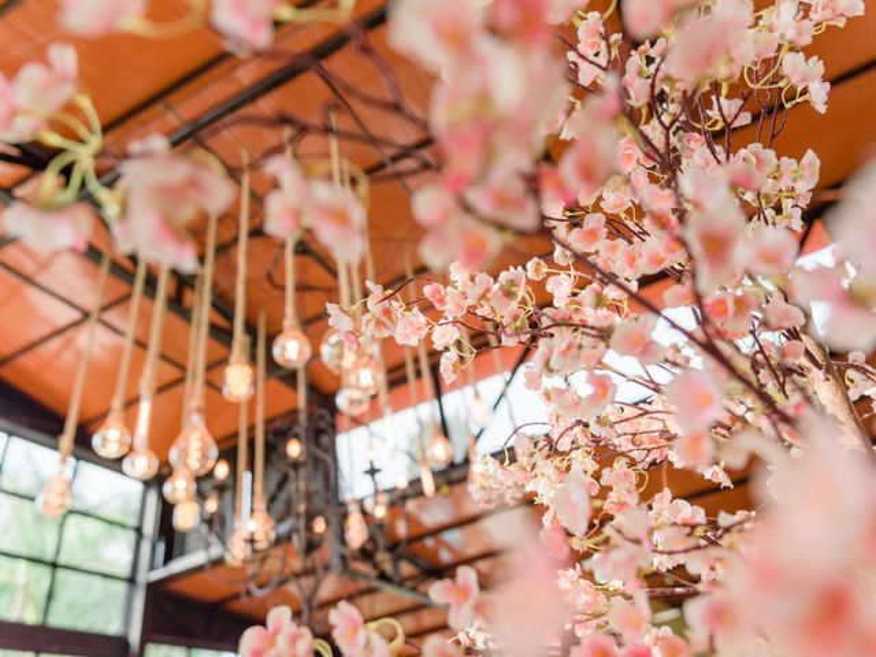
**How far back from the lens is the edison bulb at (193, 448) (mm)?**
approximately 2458 millimeters

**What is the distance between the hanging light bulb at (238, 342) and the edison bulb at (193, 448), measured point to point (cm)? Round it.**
approximately 28 centimeters

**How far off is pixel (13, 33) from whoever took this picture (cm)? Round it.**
approximately 339 centimeters

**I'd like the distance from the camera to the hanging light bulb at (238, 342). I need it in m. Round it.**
approximately 2.44 meters

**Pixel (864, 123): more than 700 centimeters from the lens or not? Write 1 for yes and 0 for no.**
0

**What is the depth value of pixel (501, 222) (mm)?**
approximately 1120 millimeters

